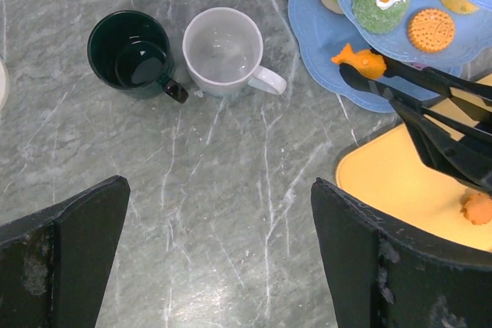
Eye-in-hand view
Starting from the middle of the photo, should the arm slide right or left to avoid the green cupcake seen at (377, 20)?
Answer:
Left.
To lose sight of the green cupcake as quickly as possible by panning, which way should the camera go, right or left?
Answer:
Left.
If you sort the orange biscuit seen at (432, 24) and the dark green mug by x ascending, which is at index 0, the dark green mug or the orange biscuit?
Answer:
The dark green mug.
Would the orange biscuit be cut away before the middle if you cropped the photo bit by bit from its left side?
Answer:
No.
